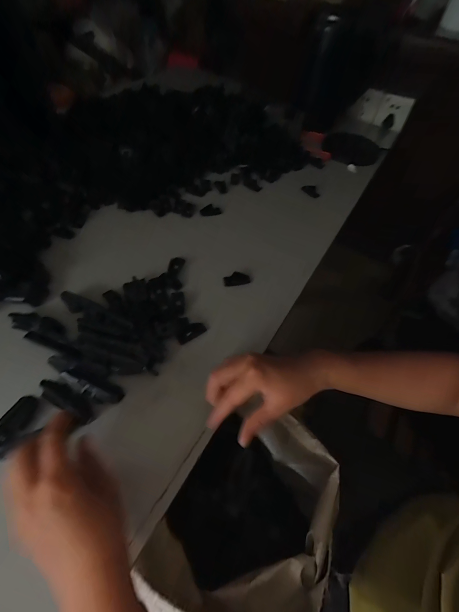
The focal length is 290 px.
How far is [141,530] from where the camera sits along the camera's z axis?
0.28 meters

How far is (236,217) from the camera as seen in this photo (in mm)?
599

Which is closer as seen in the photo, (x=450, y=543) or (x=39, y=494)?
(x=39, y=494)

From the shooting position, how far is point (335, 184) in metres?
0.67

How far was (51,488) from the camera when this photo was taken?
21.7 cm

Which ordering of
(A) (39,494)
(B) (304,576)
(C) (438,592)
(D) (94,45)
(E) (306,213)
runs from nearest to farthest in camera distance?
(A) (39,494), (C) (438,592), (B) (304,576), (E) (306,213), (D) (94,45)

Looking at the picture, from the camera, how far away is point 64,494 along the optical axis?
219 millimetres

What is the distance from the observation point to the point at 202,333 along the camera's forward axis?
41.0 cm

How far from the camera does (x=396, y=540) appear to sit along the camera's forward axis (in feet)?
1.10

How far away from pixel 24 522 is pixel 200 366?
0.22 m

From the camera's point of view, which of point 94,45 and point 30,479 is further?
point 94,45

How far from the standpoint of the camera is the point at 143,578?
11.35 inches

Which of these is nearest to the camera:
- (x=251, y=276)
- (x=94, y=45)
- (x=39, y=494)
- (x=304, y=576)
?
(x=39, y=494)

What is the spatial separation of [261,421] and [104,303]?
26.7cm

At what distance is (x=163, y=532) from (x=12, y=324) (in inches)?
12.62

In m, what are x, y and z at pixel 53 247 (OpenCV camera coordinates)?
(-0.287, -0.095, 0.478)

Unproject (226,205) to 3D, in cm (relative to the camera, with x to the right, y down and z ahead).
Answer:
(-0.7, -20.3, 59.1)

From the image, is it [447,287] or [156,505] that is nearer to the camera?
[156,505]

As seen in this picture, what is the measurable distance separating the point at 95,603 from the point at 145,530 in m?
0.08

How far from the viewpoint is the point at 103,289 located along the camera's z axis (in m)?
0.44

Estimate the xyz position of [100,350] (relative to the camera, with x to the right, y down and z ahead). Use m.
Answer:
(-0.158, 0.054, 0.359)

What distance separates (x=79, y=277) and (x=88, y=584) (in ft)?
1.20

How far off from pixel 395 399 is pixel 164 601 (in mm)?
317
